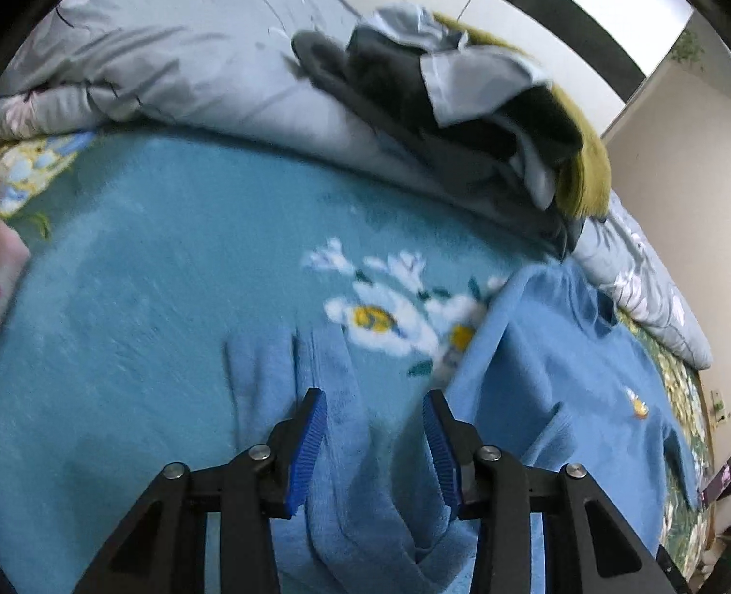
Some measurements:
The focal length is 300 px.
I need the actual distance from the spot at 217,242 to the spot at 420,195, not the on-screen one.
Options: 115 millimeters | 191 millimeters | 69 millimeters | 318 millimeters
191 millimeters
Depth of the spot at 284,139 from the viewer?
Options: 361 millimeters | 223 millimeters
223 millimeters
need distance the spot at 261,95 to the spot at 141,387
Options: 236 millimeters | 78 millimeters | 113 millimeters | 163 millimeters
236 millimeters
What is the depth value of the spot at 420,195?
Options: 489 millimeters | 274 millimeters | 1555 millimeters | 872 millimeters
274 millimeters
